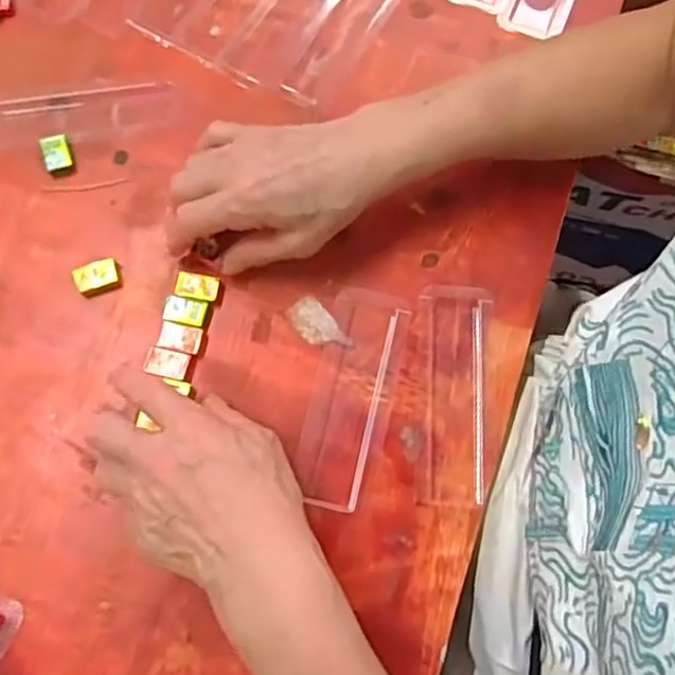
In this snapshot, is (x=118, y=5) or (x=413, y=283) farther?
(x=118, y=5)

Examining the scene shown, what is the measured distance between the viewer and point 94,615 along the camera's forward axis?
38.2 centimetres

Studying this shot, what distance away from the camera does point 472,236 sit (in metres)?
0.44

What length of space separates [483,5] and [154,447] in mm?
381

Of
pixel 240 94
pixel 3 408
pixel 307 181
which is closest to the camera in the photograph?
pixel 307 181

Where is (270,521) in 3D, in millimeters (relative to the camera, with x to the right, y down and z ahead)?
(-31, 86, 324)

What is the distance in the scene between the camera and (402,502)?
400mm

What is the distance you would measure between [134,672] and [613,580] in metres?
0.25

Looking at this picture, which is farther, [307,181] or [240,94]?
[240,94]

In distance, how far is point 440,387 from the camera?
0.42 meters

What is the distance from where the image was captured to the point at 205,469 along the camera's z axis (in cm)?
33.2

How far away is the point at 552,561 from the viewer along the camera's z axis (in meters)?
0.34

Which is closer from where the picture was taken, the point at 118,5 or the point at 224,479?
the point at 224,479

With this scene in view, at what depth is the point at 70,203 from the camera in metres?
0.44

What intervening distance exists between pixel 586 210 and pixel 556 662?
617 mm

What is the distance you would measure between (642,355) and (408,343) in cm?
15.6

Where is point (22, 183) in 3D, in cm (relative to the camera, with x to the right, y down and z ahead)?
(-20.9, -10.3, 44.5)

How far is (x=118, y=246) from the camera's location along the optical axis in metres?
0.44

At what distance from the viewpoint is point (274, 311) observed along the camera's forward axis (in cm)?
42.8

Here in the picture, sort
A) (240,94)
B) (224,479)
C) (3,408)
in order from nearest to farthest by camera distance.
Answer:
(224,479), (3,408), (240,94)

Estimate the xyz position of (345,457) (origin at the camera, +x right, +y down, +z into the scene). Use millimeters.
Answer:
(5, 70, 403)

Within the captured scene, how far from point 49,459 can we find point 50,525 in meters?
0.04

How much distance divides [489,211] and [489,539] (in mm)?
207
